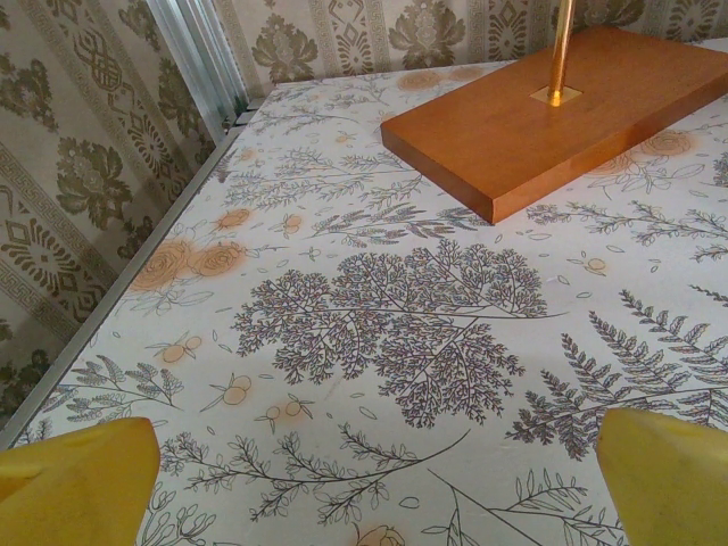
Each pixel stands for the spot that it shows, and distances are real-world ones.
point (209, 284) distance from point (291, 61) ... 29 centimeters
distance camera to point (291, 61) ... 45 centimeters
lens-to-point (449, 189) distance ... 27 centimeters
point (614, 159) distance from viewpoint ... 27 centimeters
